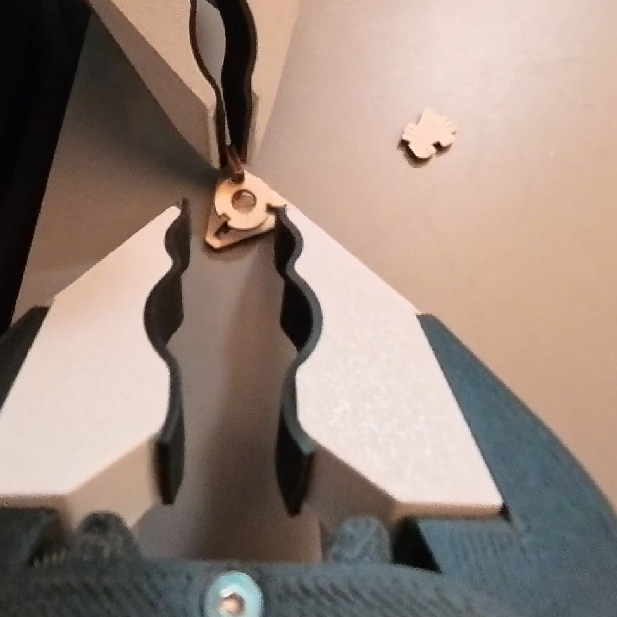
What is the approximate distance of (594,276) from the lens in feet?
0.539

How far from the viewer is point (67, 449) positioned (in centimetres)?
6.7

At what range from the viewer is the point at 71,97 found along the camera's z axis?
0.161 meters

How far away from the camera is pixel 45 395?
0.073m

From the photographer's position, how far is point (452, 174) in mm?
167

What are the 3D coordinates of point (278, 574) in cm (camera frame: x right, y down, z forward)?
(-0.4, 2.7, 5.6)

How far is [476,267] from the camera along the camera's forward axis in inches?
6.38

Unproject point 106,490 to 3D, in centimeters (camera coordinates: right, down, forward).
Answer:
(-2.7, 2.3, 6.5)

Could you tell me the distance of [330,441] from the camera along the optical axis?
0.074 metres

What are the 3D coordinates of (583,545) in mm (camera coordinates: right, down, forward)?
(30, 26, 68)

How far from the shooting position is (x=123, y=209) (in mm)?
157

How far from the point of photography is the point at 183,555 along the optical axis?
0.465ft
